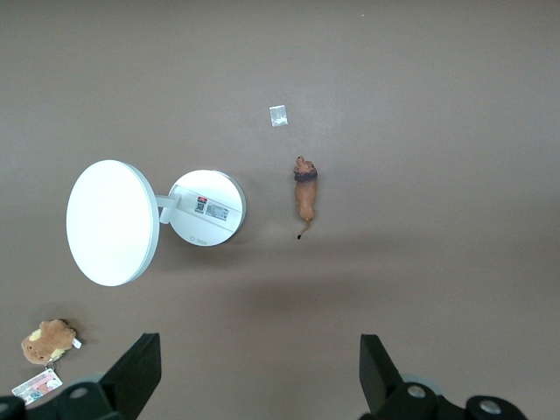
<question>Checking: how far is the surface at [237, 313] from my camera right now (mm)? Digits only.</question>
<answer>568</answer>
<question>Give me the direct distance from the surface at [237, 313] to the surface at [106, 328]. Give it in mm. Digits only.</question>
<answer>233</answer>
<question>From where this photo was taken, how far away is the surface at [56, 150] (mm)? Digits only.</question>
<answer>550</answer>
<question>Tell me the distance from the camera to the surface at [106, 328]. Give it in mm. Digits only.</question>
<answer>584</answer>
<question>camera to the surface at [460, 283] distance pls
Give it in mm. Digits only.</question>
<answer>544</answer>
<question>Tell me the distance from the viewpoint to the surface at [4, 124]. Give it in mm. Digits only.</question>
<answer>549</answer>
